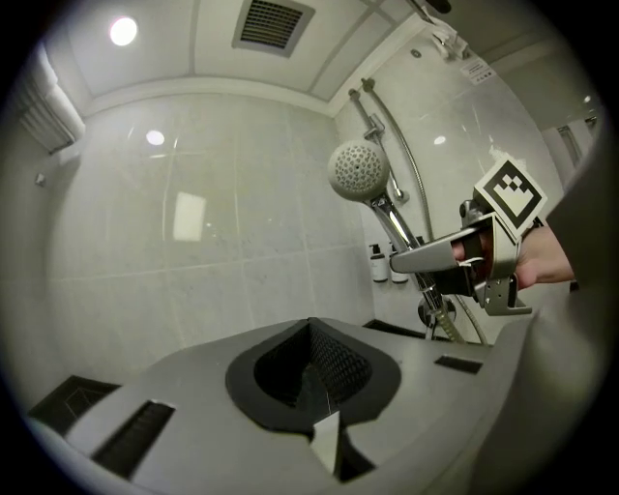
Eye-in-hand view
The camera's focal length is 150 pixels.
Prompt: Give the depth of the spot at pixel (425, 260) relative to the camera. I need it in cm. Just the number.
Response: 13.2

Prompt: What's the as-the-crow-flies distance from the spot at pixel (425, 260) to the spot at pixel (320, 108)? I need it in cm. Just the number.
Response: 98.3

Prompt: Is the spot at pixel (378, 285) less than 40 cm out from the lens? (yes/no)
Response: No.

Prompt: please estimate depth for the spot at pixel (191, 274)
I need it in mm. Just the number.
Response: 366

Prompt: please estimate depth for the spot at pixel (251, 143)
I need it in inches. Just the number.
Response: 19.5

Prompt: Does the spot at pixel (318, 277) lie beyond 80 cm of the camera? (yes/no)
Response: No.

